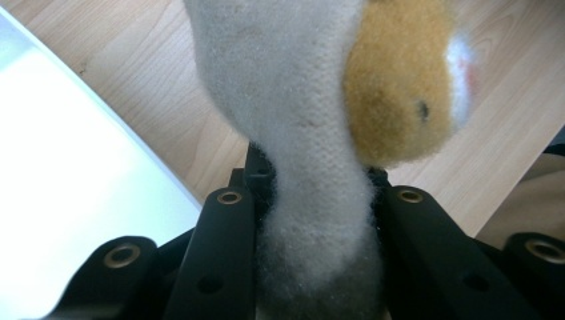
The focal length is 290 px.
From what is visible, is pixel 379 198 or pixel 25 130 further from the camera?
pixel 25 130

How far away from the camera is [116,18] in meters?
0.243

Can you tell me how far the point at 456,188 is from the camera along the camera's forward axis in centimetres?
27.7

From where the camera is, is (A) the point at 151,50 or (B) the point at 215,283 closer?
(B) the point at 215,283

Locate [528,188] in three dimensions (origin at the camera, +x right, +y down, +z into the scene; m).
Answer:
(0.257, 0.030, 0.300)

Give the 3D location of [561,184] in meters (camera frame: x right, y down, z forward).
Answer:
(0.289, 0.025, 0.298)

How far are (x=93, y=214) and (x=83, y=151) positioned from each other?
5.1cm

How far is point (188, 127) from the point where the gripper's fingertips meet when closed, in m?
0.163

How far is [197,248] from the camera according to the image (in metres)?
0.060

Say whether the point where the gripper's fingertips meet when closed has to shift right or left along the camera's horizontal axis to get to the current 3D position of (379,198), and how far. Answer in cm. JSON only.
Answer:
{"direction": "right", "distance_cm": 2.3}

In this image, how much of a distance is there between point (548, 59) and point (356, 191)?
14.26 inches

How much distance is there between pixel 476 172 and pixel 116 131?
0.330m

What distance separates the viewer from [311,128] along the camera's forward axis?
66 millimetres

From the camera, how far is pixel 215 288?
5.3cm

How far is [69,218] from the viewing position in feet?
0.740

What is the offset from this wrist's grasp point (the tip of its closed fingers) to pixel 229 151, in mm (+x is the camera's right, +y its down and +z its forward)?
(-50, -3, 141)

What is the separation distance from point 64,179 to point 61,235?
0.143 ft

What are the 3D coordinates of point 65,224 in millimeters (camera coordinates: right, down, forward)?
(-170, 51, 225)

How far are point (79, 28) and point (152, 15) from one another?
6.0 cm

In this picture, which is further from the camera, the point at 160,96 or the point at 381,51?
the point at 160,96

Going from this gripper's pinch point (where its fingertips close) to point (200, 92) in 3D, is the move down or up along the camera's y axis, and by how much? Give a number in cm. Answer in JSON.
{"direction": "up", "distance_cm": 5.3}

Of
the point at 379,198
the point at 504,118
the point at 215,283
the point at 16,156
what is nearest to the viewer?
the point at 215,283

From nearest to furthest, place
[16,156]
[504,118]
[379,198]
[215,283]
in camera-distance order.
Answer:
[215,283] < [379,198] < [16,156] < [504,118]

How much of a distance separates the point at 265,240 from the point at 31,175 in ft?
0.796

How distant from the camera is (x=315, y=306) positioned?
0.070 metres

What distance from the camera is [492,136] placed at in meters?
0.285

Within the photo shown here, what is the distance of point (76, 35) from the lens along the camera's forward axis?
0.238 m
